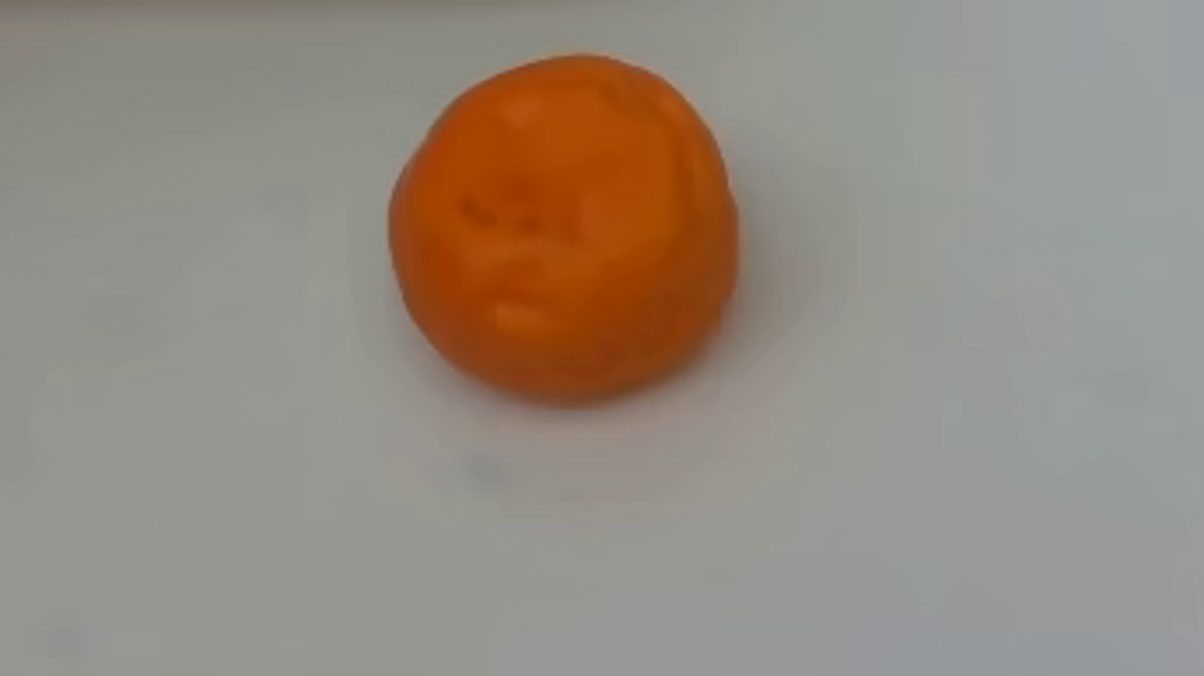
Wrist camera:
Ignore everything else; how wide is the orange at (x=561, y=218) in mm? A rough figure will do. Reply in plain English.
My estimate is 71 millimetres.
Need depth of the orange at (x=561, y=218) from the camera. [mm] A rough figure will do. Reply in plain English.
420 millimetres, roughly.
